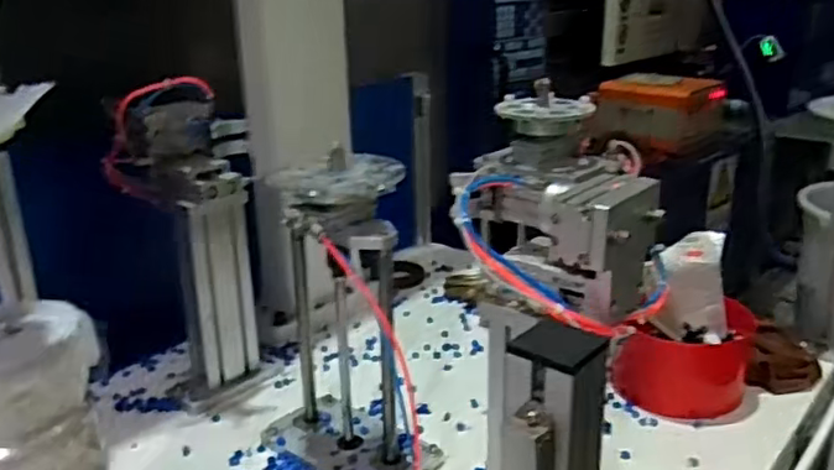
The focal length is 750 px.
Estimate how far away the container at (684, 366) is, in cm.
96.9
